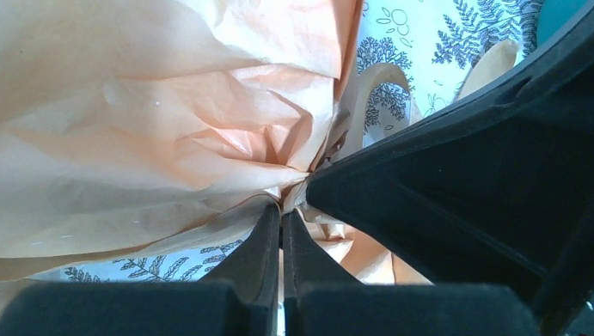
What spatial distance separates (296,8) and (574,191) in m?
0.103

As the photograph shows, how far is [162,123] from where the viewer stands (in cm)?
14.3

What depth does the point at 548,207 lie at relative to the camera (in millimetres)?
90

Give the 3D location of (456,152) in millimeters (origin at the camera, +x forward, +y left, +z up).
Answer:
(99, -42, 4)

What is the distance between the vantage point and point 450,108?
0.358 ft

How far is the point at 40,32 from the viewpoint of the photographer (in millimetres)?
143

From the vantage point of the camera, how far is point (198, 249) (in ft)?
0.591

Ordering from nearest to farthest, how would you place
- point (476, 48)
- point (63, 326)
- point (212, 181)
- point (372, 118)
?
point (63, 326), point (212, 181), point (372, 118), point (476, 48)

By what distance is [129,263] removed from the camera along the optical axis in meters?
0.168

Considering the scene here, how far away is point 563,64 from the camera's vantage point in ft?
0.233

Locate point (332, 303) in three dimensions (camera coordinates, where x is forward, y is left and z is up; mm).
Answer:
(32, -3, -12)

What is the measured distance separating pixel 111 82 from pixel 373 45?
144 mm

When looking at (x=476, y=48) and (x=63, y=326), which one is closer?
(x=63, y=326)

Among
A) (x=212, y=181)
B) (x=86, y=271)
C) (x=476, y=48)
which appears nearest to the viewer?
(x=212, y=181)

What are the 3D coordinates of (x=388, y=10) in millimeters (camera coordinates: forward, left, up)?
(221, -54, 94)

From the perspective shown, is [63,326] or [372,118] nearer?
[63,326]

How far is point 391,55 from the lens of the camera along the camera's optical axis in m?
0.221

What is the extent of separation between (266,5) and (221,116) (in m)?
0.044

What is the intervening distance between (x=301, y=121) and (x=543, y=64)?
80mm

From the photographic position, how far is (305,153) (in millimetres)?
141

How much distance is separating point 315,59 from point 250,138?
0.127ft

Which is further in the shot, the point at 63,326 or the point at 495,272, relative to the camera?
the point at 495,272

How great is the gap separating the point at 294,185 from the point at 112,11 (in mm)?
101
